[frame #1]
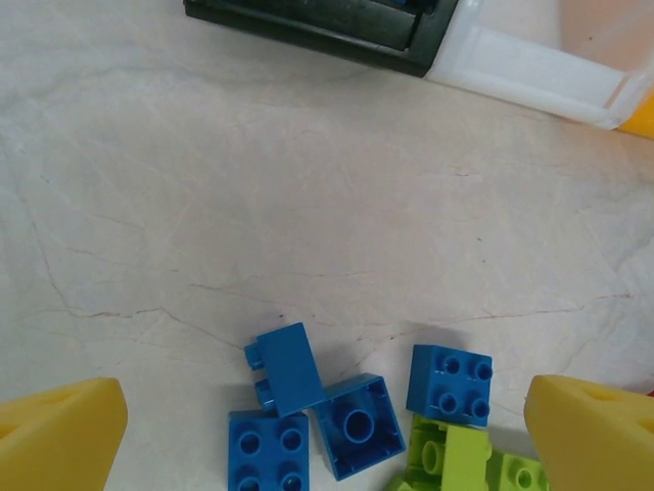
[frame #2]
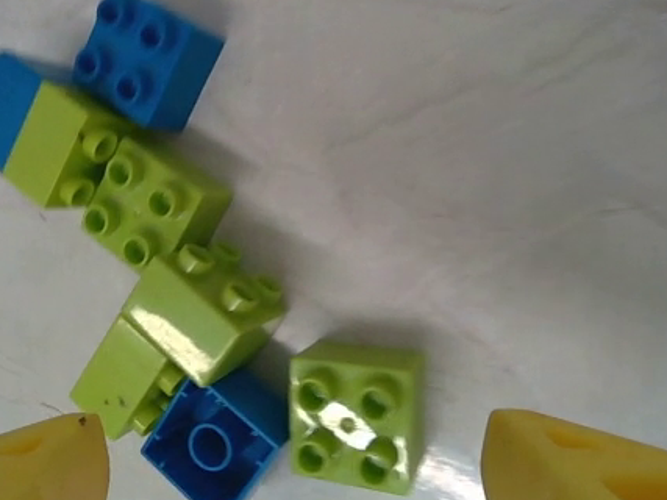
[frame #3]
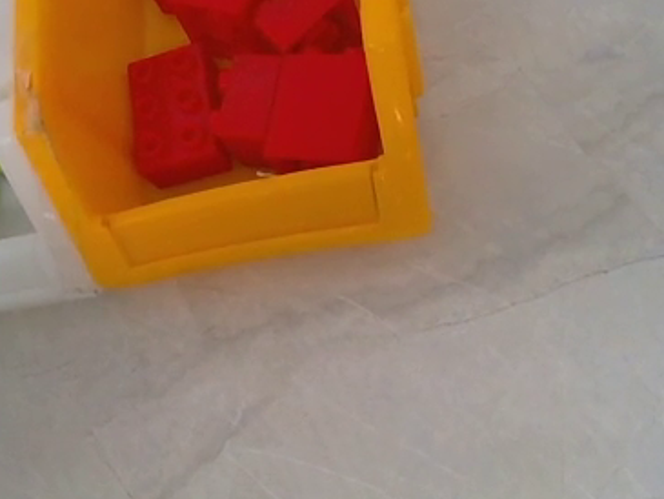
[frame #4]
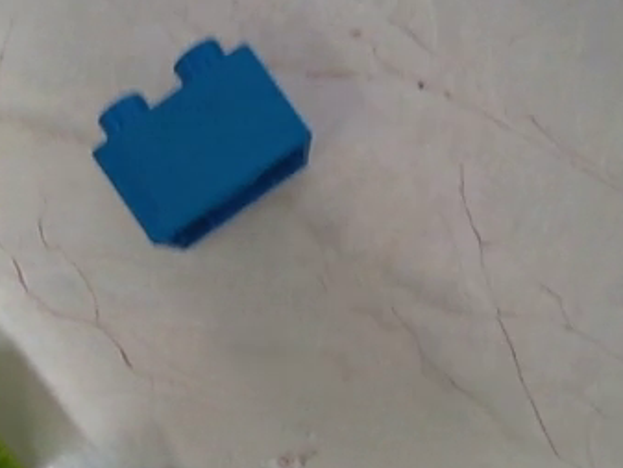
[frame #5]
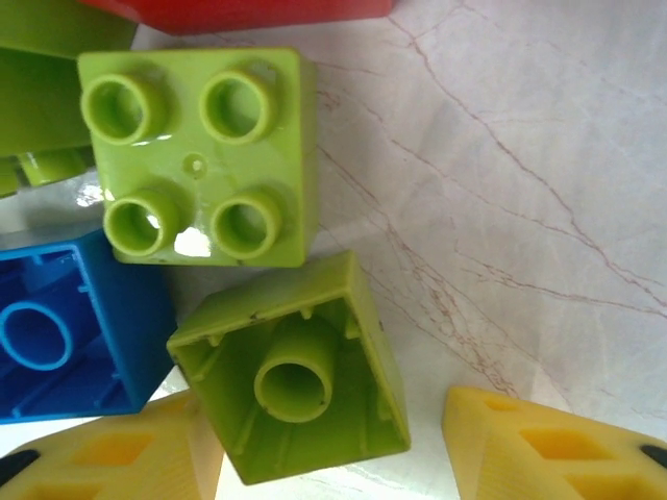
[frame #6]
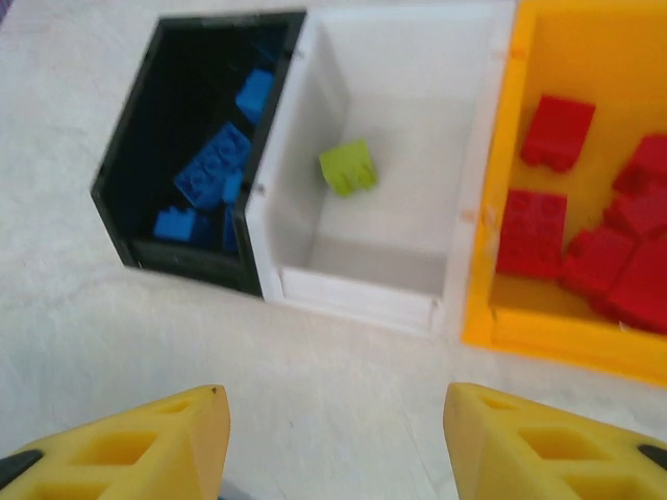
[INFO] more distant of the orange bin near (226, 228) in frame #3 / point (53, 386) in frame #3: Point (53, 386) in frame #3.
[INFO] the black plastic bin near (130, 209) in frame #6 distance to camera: 29.0 cm.
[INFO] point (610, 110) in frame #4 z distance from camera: 15.2 cm.
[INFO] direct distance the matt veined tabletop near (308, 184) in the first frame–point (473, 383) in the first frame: 12.2 cm.
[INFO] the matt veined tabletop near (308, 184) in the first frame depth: 20.4 cm.
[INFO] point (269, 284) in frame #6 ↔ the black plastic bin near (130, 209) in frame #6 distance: 12.1 cm.
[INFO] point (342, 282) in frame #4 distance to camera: 14.9 cm.
